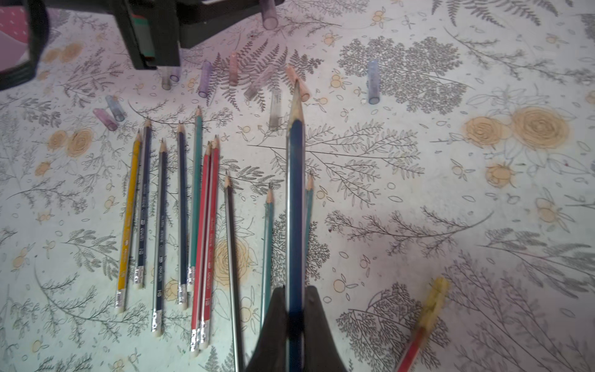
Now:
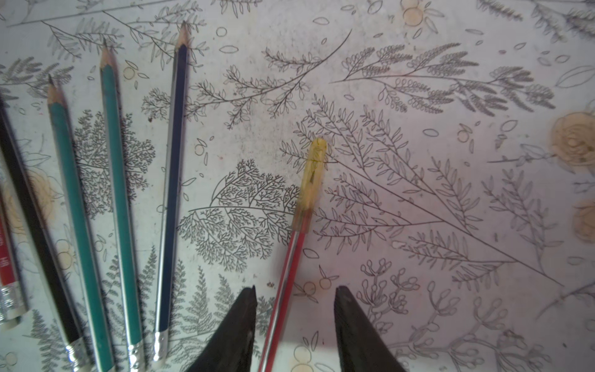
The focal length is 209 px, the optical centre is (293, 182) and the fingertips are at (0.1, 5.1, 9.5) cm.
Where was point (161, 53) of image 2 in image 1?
[345, 188]
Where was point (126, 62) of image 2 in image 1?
[320, 187]
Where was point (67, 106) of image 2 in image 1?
[274, 203]
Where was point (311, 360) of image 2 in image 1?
out of view
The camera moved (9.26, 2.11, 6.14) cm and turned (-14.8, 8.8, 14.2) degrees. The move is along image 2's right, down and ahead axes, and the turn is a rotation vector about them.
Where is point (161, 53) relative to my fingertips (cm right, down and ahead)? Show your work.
Match in image 1: (345, 188)
Lens distortion: small
Corrected for the turn = (345, 188) rotated by (14.8, -8.8, -14.2) degrees = (306, 125)
Shift in x = 306 − 161 = 145 px
Pixels from centre = 306 − 293 = 13 px
Depth = (focal length × move right − pixels from centre × move ahead) ÷ shift = (209 × 9.26 − 13 × 6.14) ÷ 145 = (1935.34 − 79.82) ÷ 145 = 1855.52 ÷ 145 = 12.8 cm
Right of the camera ≈ -8.1 cm
Down from the camera ≈ -7.4 cm
Offset = (right, down, depth) − fingertips = (-8.1, -7.4, 12.8) − (0.1, 5.1, 9.5) = (-8.2, -12.5, 3.3) cm
Is that point where the fingertips would close? no
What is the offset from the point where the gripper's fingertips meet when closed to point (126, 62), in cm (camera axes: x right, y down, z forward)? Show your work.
Match in image 1: (320, 187)
Lens distortion: small
Corrected for the turn = (320, 187) rotated by (14.8, -8.8, -14.2) degrees = (282, 130)
Shift in x = 282 − 126 = 156 px
Pixels from centre = 282 − 293 = -11 px
Depth = (focal length × move right − pixels from centre × move ahead) ÷ shift = (209 × 9.26 − (-11) × 6.14) ÷ 156 = (1935.34 − (-67.54)) ÷ 156 = 2002.88 ÷ 156 = 12.8 cm
Right of the camera ≈ -10.3 cm
Down from the camera ≈ -6.8 cm
Offset = (right, down, depth) − fingertips = (-10.3, -6.8, 12.8) − (0.1, 5.1, 9.5) = (-10.4, -11.9, 3.3) cm
Is that point where the fingertips would close? no
